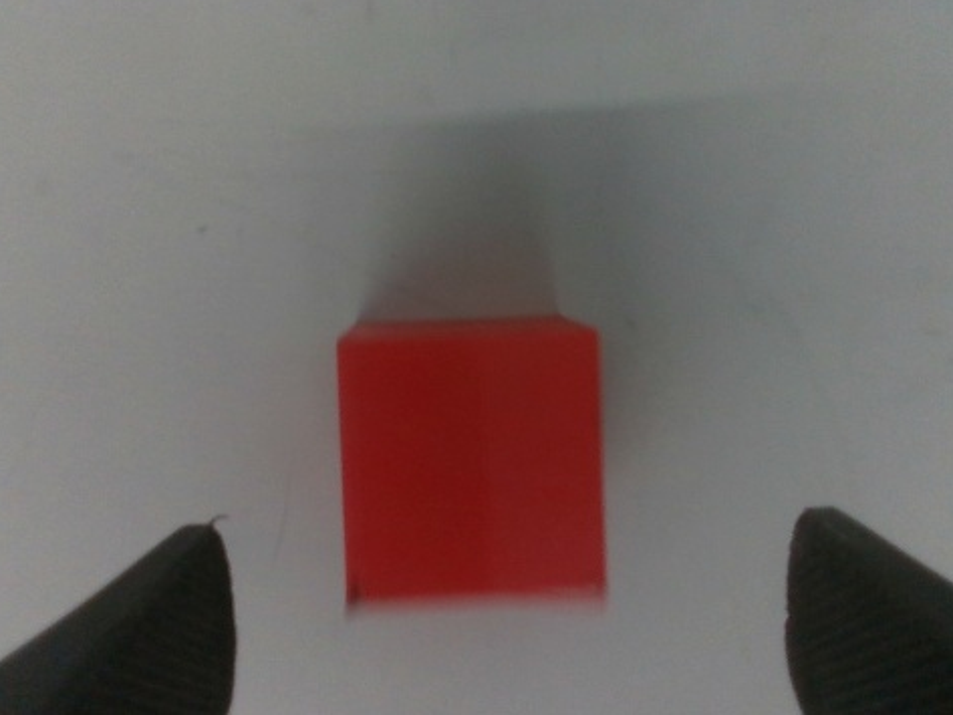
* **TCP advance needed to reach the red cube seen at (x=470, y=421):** 1.8 inches.
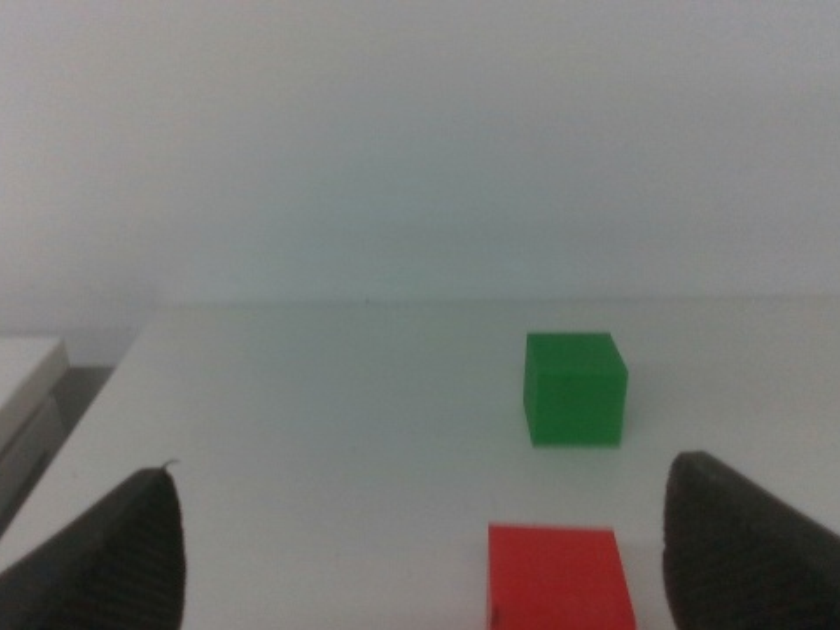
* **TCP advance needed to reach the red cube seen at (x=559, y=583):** 5.3 inches.
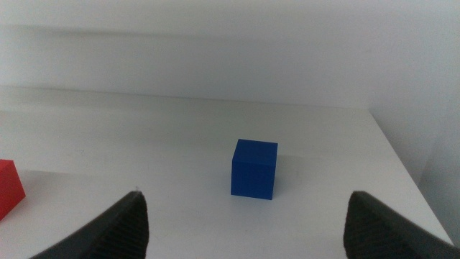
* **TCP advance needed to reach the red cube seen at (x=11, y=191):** 8.1 inches.
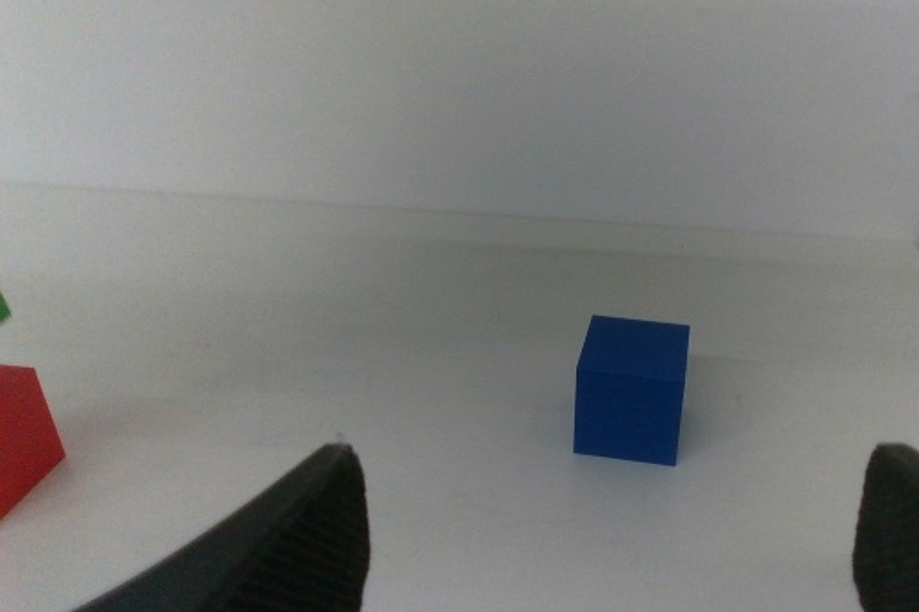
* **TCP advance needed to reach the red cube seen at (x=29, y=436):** 8.1 inches.
